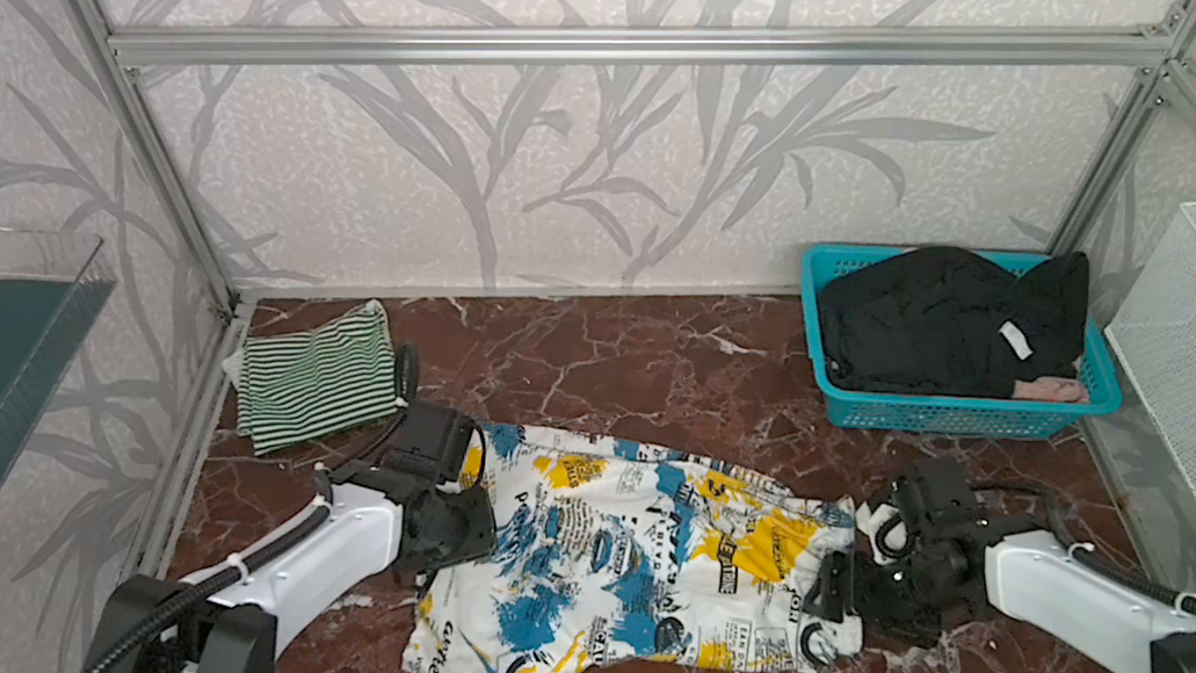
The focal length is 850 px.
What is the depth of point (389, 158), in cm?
110.8
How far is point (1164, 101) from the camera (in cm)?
98.9
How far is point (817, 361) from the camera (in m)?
1.030
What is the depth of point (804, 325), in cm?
106.7
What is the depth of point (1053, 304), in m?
1.101
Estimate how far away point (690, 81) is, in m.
1.030
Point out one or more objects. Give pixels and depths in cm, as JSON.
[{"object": "green white striped shirt", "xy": [297, 385], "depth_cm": 110.3}, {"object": "black garment", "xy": [947, 323], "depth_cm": 106.6}, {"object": "aluminium frame crossbar", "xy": [131, 45], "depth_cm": 95.7}, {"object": "teal plastic laundry basket", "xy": [1048, 407], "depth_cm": 103.0}]
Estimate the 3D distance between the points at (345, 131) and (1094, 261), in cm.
100.4
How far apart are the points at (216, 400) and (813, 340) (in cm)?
78.5
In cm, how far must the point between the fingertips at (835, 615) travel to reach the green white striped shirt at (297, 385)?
71.2
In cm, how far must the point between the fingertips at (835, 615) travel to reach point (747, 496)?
15.8
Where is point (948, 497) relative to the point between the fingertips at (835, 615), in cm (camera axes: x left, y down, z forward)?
-5.4, -15.0, -16.0
